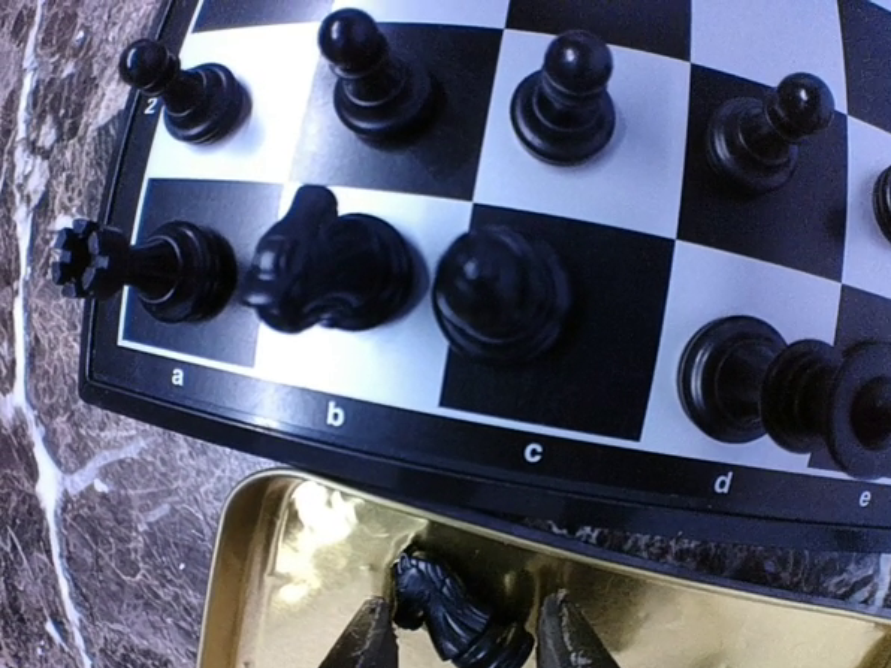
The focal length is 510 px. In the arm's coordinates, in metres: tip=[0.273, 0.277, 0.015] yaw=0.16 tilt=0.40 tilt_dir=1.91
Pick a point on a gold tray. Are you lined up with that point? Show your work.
Gold tray: pixel (307, 546)
Where the gripper would land: (466, 620)
Error right in the picture ≈ -0.033 m
Error up in the picture ≈ 0.013 m
Picture right, in the arm's axes = (cos(yaw), sin(yaw)) = (cos(0.16), sin(0.16)) = (0.987, 0.159)
Picture up, in the arm's axes = (-sin(yaw), cos(yaw)) = (-0.159, 0.987)
Move = error right × picture right + error up × picture up = -0.033 × (0.987, 0.159) + 0.013 × (-0.159, 0.987) = (-0.035, 0.008) m
Goal = tip + move = (0.273, 0.277) + (-0.035, 0.008) = (0.238, 0.285) m
Length of the move = √((-0.035)² + 0.008²) = 0.036 m
Lined up (within 0.02 m)? 0.036 ≥ 0.02, so no
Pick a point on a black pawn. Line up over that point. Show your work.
Black pawn: pixel (562, 108)
Where the gripper would land: (466, 620)
Error right in the picture ≈ 0.015 m
Error up in the picture ≈ 0.086 m
Picture right, in the arm's axes = (cos(yaw), sin(yaw)) = (cos(0.16), sin(0.16)) = (0.987, 0.159)
Picture up, in the arm's axes = (-sin(yaw), cos(yaw)) = (-0.159, 0.987)
Move = error right × picture right + error up × picture up = 0.015 × (0.987, 0.159) + 0.086 × (-0.159, 0.987) = (0.001, 0.087) m
Goal = tip + move = (0.273, 0.277) + (0.001, 0.087) = (0.274, 0.364) m
Length of the move = √(0.001² + 0.087²) = 0.087 m
Lined up before the move (within 0.02 m)? 0.087 ≥ 0.02, so no
